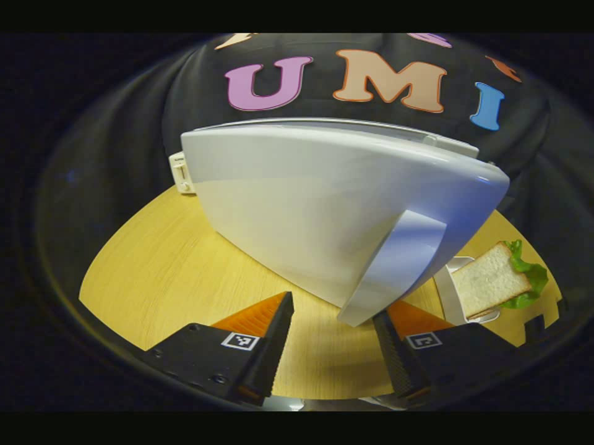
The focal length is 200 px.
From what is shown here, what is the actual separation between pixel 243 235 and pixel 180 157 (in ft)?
1.267

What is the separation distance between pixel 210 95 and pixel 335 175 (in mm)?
720

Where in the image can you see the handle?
(394,266)

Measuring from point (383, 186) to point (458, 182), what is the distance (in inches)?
1.32

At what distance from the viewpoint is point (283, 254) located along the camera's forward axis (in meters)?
0.204

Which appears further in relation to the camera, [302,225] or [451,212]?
[302,225]

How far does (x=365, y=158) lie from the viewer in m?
0.077

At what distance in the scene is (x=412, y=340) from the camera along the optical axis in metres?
0.061

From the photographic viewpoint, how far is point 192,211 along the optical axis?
44.9 cm

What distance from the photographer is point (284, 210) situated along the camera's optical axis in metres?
0.149

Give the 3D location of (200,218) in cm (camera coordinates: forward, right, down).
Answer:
(42.0, -22.4, -1.1)

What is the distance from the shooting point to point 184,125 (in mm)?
577

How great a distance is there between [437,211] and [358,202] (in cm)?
4.0

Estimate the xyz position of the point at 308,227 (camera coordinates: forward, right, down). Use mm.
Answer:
(142, 8, 4)

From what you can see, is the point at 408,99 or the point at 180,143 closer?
the point at 408,99

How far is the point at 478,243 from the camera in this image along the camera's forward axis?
0.297 m

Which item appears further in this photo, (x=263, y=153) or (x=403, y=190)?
(x=263, y=153)

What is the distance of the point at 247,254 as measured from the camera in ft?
1.040
